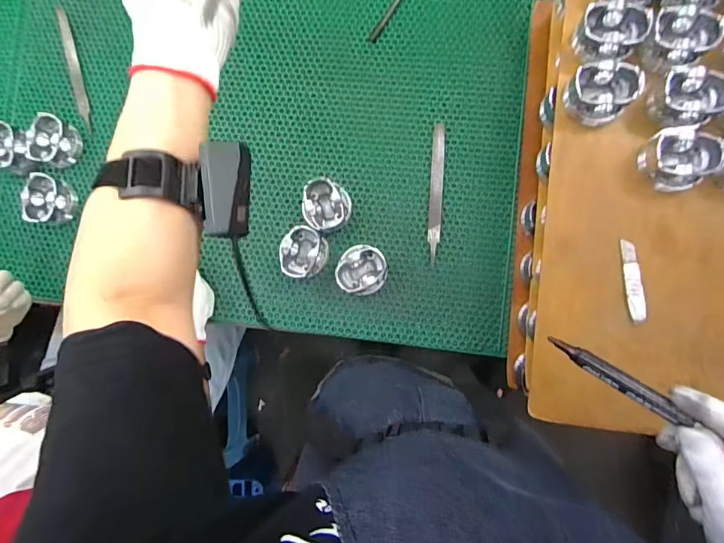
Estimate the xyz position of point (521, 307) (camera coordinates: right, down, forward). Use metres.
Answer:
(0.252, 0.058, 0.679)

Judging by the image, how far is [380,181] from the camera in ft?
2.385

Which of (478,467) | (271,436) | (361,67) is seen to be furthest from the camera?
(271,436)

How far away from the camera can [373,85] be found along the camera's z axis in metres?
0.739

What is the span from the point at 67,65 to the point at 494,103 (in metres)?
0.776

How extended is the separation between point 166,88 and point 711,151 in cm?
63.3

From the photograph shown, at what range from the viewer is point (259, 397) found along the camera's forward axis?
1382mm

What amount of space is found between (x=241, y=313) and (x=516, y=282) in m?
0.462

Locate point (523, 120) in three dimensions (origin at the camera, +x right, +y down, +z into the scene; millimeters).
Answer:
(265, -249, 707)

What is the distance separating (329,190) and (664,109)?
475 millimetres

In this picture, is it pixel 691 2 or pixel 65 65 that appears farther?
pixel 65 65

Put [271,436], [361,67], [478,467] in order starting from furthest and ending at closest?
[271,436]
[361,67]
[478,467]

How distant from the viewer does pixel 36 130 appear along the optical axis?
73.4 cm

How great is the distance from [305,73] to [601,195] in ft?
1.700

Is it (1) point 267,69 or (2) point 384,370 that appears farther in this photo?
(1) point 267,69

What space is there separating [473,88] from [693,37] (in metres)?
0.293

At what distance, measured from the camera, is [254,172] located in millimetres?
745

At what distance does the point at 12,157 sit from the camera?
0.742 m

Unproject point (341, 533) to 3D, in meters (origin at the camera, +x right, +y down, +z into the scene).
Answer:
(-0.011, 0.144, 0.236)

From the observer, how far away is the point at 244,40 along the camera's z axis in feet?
2.472

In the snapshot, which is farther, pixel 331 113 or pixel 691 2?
pixel 331 113

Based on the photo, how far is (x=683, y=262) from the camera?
586mm

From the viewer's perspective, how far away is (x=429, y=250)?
0.709 meters
